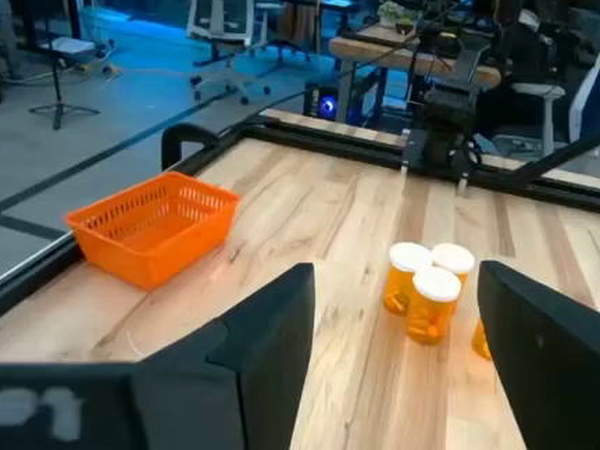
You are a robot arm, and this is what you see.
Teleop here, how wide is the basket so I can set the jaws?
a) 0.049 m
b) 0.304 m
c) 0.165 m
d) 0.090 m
c)
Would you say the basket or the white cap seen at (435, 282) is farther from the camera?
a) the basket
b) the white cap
a)
